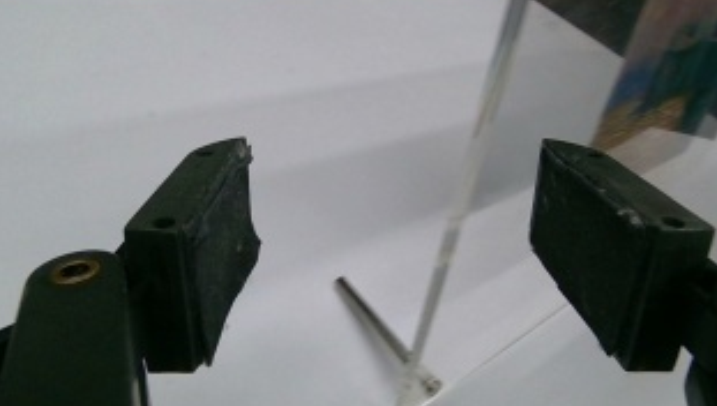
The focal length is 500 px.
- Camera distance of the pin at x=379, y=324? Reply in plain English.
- Depth: 240 mm.
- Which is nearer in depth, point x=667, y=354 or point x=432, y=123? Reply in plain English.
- Point x=667, y=354 is closer to the camera.
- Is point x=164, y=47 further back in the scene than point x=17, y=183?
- Yes.
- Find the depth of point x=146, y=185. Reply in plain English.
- 263 mm from the camera.
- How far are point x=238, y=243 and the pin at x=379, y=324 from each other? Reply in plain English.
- About 156 mm.
